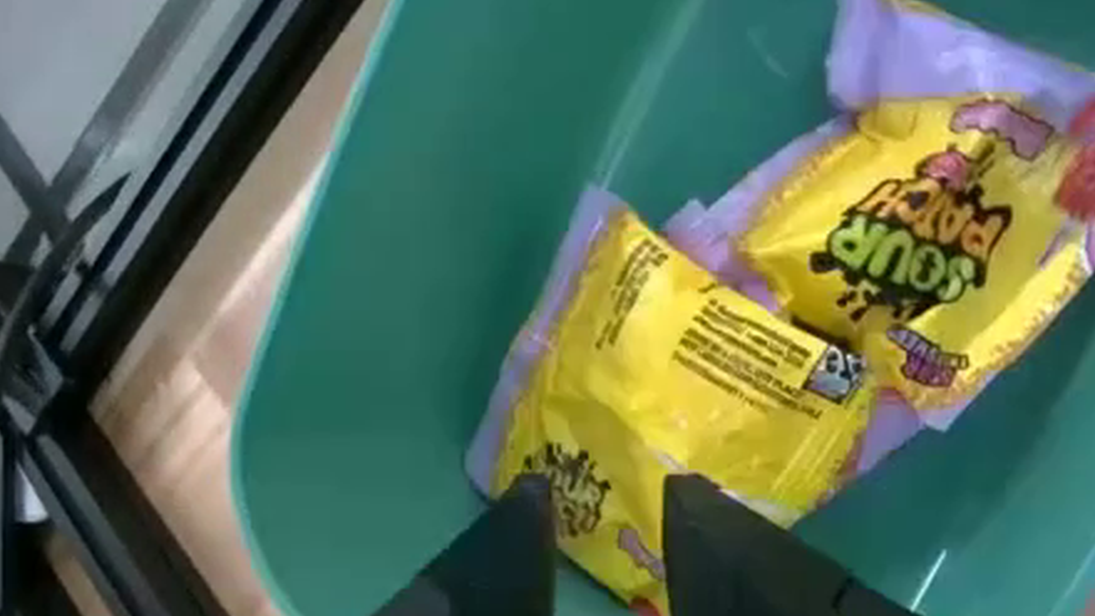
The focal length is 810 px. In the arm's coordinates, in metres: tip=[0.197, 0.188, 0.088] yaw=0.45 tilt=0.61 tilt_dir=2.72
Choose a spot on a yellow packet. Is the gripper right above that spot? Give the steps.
Yellow packet: at (664, 383)
Where the gripper would land: (737, 483)
Offset right in the image: about -0.007 m
Offset up in the image: about 0.021 m
Image right, in the arm's axes = (cos(yaw), sin(yaw)) = (cos(0.45), sin(0.45)) = (0.900, 0.435)
Image up, in the arm's axes = (-sin(yaw), cos(yaw)) = (-0.435, 0.900)
Move = offset right * image right + offset up * image up = -0.007 * (0.900, 0.435) + 0.021 * (-0.435, 0.900) = (-0.015, 0.016) m
Target = tip + move = (0.197, 0.188) + (-0.015, 0.016) = (0.182, 0.204) m
Length of the move = sqrt((-0.015)^2 + 0.016^2) = 0.022 m
Lined up (within 0.02 m)? 0.022 >= 0.02, so no
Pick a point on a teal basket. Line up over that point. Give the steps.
Teal basket: at (604, 45)
Where the gripper would land: (737, 483)
Offset right in the image: about -0.022 m
Offset up in the image: about 0.102 m
Image right, in the arm's axes = (cos(yaw), sin(yaw)) = (cos(0.45), sin(0.45)) = (0.900, 0.435)
Image up, in the arm's axes = (-sin(yaw), cos(yaw)) = (-0.435, 0.900)
Move = offset right * image right + offset up * image up = -0.022 * (0.900, 0.435) + 0.102 * (-0.435, 0.900) = (-0.064, 0.082) m
Target = tip + move = (0.197, 0.188) + (-0.064, 0.082) = (0.133, 0.270) m
Length of the move = sqrt((-0.064)^2 + 0.082^2) = 0.104 m
Lined up to begin with (within 0.02 m)? 0.104 >= 0.02, so no
